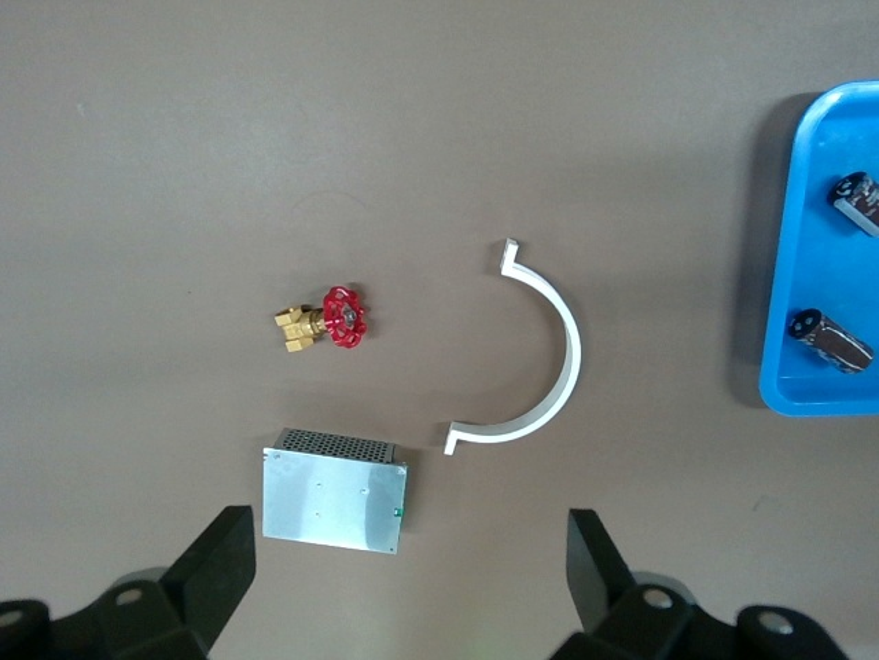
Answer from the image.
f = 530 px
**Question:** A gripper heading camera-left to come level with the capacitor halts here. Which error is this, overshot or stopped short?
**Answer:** overshot

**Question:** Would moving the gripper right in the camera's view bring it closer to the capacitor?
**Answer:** yes

